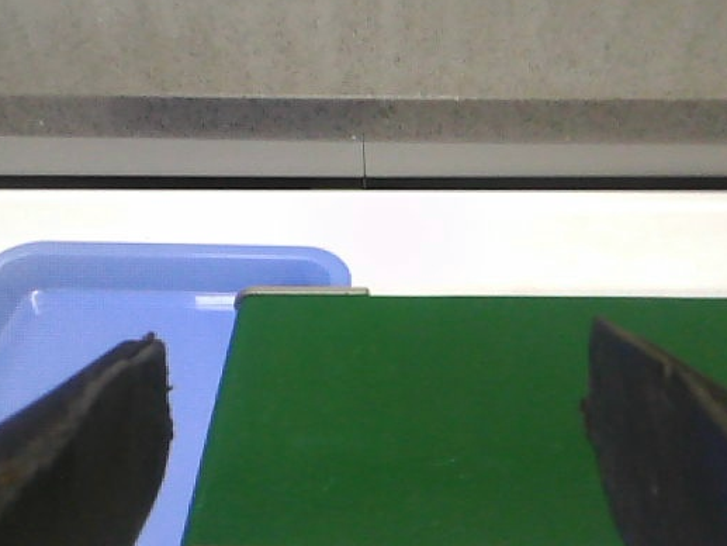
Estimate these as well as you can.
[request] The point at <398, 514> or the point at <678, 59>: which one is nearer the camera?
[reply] the point at <398, 514>
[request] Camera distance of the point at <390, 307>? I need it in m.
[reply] 0.401 m
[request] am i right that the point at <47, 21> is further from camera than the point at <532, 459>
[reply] yes
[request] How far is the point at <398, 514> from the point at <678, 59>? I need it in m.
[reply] 0.405 m
